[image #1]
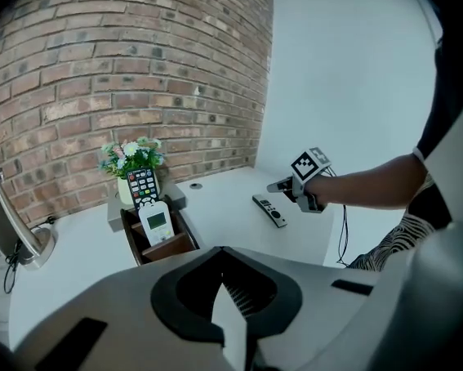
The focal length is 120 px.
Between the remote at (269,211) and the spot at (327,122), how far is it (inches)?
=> about 25.0 inches
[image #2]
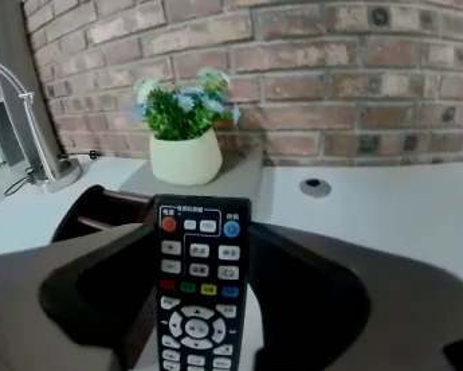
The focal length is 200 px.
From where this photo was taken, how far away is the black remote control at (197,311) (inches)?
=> about 4.3 inches
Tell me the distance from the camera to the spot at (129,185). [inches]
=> about 13.6 inches
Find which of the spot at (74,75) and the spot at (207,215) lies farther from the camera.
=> the spot at (74,75)
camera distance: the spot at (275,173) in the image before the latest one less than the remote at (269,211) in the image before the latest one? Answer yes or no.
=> no
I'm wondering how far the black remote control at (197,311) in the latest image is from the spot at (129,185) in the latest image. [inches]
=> about 11.7 inches
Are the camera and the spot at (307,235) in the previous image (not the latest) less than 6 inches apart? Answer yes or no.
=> no
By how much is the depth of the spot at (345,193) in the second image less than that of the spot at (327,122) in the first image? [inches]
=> 8.1 inches
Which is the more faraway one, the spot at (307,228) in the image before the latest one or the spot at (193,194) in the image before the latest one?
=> the spot at (193,194) in the image before the latest one
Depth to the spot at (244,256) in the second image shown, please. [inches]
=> about 4.4 inches
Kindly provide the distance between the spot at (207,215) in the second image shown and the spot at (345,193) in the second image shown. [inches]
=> about 13.5 inches
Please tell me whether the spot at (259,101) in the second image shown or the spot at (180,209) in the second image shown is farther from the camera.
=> the spot at (259,101) in the second image shown
